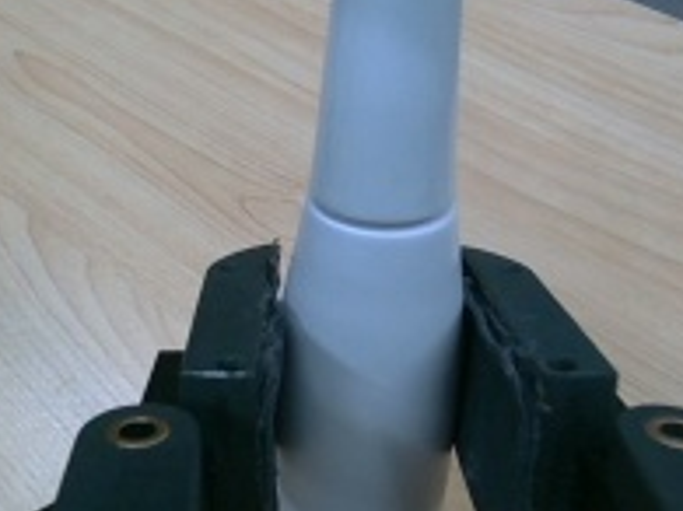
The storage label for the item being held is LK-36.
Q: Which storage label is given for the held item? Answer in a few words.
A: Label LK-36
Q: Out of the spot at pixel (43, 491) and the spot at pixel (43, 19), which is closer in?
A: spot at pixel (43, 491)
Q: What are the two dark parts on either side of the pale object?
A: They are the jaws of a gripper.
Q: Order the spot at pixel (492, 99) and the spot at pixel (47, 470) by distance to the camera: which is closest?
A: spot at pixel (47, 470)
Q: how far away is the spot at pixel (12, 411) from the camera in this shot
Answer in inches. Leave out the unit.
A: 8.5
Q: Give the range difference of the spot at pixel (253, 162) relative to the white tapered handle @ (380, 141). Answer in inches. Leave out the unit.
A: 7.7
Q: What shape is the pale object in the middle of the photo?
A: It is a long, rounded shape that tapers towards the top.
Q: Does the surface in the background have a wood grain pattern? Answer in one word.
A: Yes
